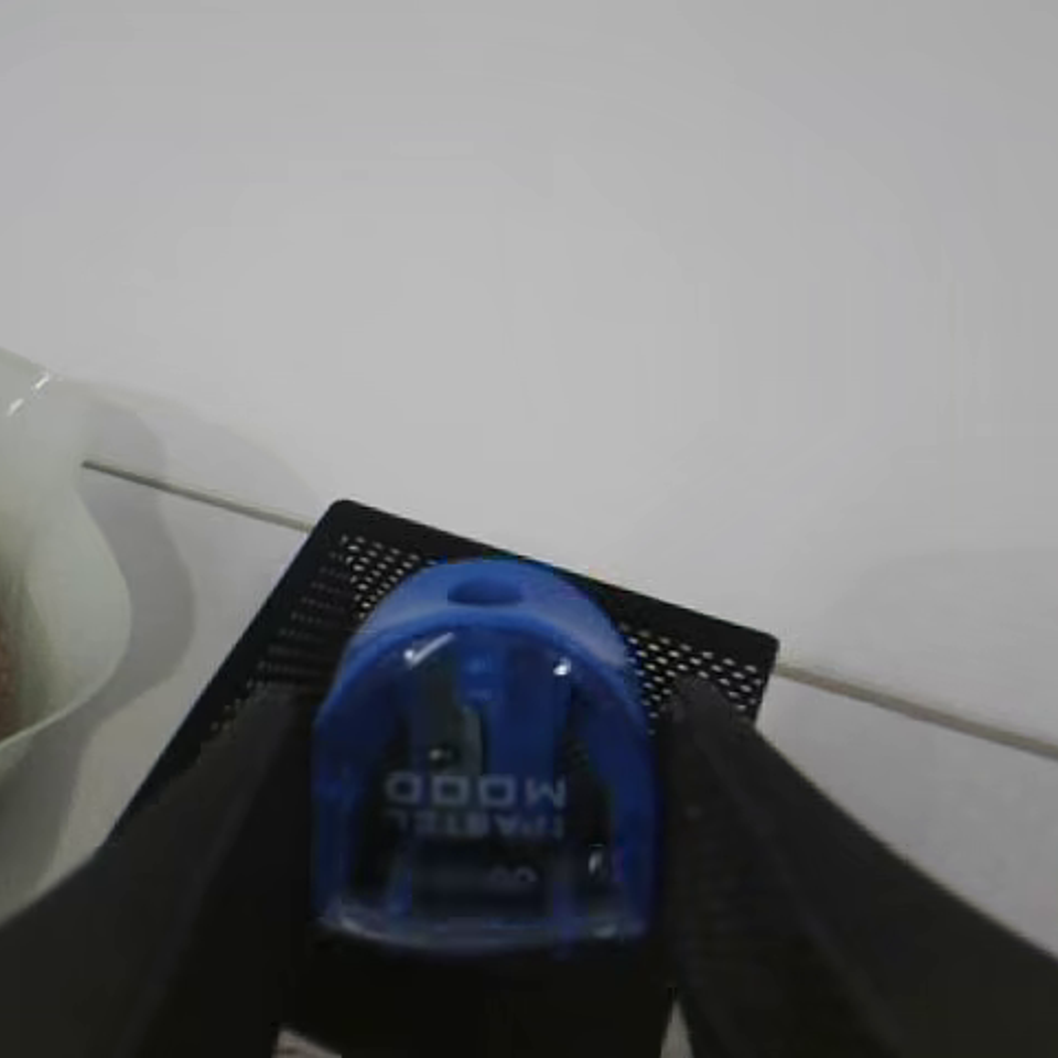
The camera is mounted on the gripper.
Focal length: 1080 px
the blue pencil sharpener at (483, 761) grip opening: 34 millimetres
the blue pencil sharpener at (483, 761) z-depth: 105 millimetres
